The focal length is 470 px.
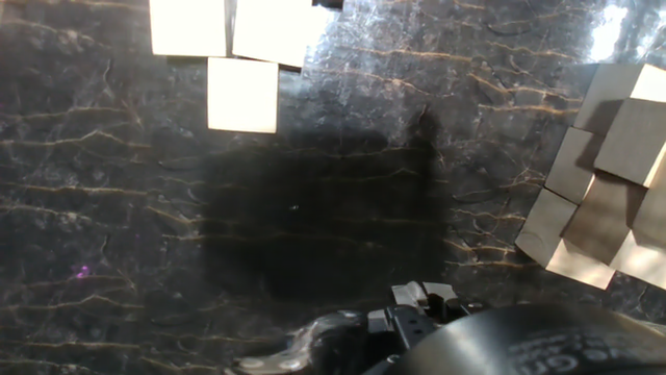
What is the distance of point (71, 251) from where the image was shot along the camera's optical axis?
1.340ft

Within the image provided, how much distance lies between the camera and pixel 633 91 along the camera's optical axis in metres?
0.358

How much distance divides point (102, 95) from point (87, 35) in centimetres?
4.5

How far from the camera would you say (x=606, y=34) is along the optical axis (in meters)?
0.403

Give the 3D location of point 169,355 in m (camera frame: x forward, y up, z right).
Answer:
(0.443, -0.154, -0.160)

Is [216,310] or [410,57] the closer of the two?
[410,57]

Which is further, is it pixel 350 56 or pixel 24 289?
pixel 24 289

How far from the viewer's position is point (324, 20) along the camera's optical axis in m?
0.378

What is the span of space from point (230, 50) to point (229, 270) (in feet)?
0.641

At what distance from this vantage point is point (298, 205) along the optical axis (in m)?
0.416

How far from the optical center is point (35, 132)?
38.0cm

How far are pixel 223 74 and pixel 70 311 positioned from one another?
26.3 cm

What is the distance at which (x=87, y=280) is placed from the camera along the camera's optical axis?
41.6cm

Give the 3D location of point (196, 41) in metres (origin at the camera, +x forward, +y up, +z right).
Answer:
(0.327, 0.103, -0.099)

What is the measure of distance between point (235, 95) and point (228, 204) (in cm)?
10.9

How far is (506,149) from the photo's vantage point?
421 mm

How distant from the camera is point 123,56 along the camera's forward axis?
37.1 cm

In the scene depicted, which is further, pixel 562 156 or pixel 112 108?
pixel 562 156

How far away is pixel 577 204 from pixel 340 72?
0.220 meters

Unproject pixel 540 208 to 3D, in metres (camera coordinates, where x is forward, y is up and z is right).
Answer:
(0.425, -0.016, 0.180)

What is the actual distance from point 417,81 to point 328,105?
78mm
